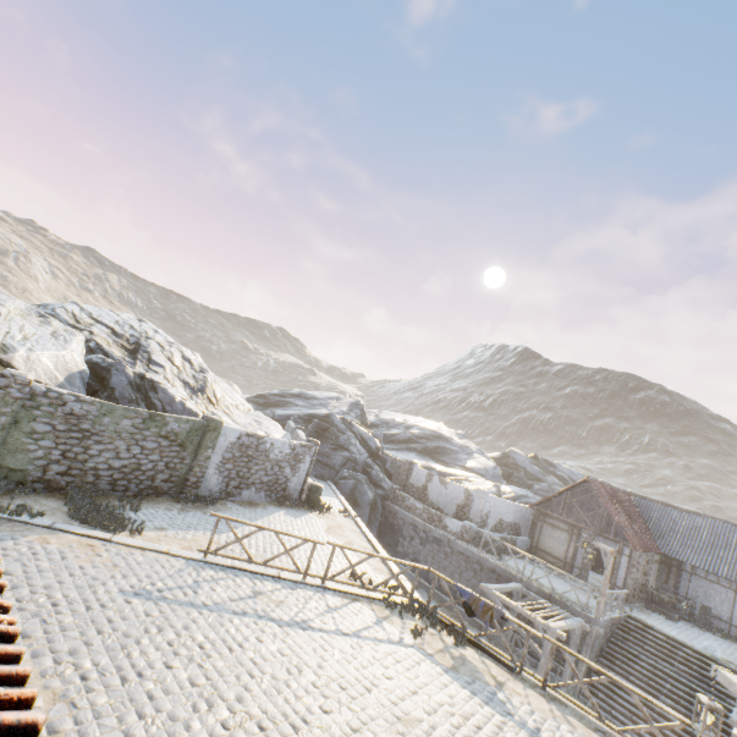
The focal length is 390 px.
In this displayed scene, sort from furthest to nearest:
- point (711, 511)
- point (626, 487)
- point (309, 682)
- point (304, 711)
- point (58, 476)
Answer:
1. point (626, 487)
2. point (711, 511)
3. point (58, 476)
4. point (309, 682)
5. point (304, 711)

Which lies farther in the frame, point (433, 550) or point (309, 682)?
point (433, 550)

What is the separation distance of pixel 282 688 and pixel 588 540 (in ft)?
69.8

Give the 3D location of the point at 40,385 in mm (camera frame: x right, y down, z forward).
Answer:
(-9537, 515, 11155)

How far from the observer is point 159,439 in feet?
45.7

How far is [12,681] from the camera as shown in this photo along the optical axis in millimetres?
2124

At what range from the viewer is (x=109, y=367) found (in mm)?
16053

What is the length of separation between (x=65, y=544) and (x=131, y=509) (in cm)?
302

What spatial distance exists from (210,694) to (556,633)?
553 inches

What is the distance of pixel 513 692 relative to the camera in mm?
9637

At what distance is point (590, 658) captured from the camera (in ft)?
57.5

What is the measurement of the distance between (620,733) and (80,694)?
36.2 feet

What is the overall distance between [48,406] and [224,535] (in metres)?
6.59

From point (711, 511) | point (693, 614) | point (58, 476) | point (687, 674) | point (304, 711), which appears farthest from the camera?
point (711, 511)

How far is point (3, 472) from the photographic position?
35.4ft

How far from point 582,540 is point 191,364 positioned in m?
25.5

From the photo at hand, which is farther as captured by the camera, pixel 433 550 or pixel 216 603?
pixel 433 550

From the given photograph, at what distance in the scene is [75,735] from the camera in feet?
16.8

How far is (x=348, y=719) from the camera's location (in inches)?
276

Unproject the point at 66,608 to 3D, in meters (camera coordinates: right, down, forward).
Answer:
(-5.65, 4.49, 7.26)

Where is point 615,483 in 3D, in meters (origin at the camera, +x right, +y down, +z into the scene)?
(48.53, 22.73, 78.73)

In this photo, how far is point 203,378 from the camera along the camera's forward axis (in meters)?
24.0

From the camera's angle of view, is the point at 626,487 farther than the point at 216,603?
Yes
